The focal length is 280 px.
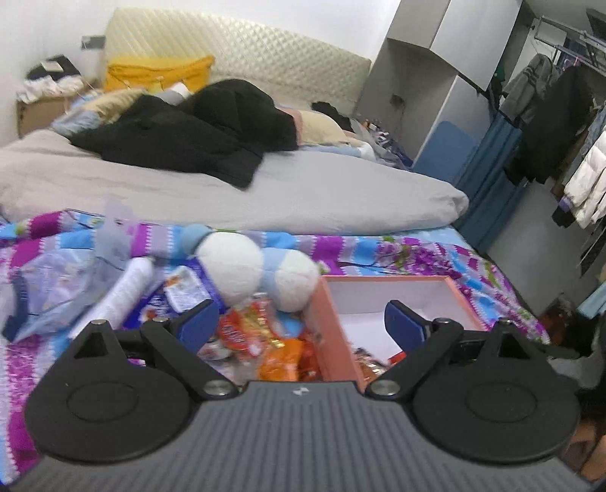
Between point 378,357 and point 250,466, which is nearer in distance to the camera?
point 250,466

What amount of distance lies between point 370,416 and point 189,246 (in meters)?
0.494

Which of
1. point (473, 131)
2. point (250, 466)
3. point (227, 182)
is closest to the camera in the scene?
point (250, 466)

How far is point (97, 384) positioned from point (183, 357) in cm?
2.7

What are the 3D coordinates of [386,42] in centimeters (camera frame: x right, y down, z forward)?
(63.1, -147.0, 169.7)

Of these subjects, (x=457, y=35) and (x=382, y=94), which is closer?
(x=457, y=35)

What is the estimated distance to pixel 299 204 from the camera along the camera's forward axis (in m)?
0.741

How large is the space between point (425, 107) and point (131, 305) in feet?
7.269

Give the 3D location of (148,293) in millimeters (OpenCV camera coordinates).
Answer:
(-274, 100, 447)

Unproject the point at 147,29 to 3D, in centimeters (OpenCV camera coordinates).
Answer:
(-91.4, -123.2, 114.9)

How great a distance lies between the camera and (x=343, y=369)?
381mm

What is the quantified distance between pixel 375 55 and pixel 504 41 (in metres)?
1.121

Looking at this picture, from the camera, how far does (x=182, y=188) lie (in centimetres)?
63.7

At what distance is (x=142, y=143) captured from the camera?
23.96 inches

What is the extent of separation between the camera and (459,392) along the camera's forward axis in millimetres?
52

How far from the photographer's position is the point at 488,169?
7.033 feet

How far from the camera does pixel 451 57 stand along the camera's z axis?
1437 mm

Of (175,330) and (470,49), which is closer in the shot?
(175,330)

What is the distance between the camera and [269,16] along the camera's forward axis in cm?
142.4

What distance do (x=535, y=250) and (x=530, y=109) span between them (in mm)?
1292

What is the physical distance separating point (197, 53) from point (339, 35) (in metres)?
0.994

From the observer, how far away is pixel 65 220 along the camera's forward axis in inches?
16.70

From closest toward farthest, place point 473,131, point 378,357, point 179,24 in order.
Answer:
point 378,357 → point 179,24 → point 473,131
